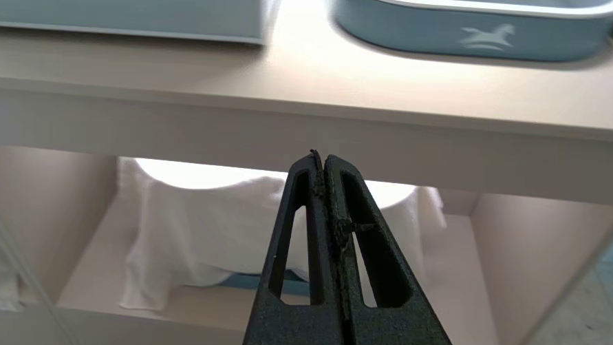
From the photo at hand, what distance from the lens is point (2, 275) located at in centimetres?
80.3

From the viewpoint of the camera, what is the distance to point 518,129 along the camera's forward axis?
0.45m

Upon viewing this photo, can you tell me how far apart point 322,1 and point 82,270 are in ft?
2.21

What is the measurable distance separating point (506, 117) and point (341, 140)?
16.1 centimetres

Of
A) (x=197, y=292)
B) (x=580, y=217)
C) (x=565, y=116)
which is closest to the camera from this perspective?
(x=565, y=116)

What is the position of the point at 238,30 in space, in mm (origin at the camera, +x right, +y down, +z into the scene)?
(-75, -155, 495)

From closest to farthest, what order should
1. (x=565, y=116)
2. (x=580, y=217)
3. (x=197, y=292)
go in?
(x=565, y=116) → (x=580, y=217) → (x=197, y=292)

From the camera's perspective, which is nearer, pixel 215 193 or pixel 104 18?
pixel 104 18

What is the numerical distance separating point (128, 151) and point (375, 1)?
0.33m

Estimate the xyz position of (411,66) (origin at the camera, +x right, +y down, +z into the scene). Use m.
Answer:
(0.117, -0.118, 0.514)

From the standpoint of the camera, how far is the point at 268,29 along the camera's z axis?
20.74 inches

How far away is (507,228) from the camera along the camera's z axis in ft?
2.72

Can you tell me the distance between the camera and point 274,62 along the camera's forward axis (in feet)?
1.65

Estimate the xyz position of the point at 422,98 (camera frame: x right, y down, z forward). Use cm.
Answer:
(11.6, -7.5, 46.5)

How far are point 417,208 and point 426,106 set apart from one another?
0.33 meters

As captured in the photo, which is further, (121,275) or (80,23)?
(121,275)

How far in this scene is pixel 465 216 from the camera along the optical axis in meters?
1.02

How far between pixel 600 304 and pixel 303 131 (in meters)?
1.40

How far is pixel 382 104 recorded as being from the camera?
1.489ft

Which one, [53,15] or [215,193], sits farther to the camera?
[215,193]

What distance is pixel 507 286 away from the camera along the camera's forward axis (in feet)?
2.65

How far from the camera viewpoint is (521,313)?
2.475 feet

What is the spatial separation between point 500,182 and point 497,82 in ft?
0.35
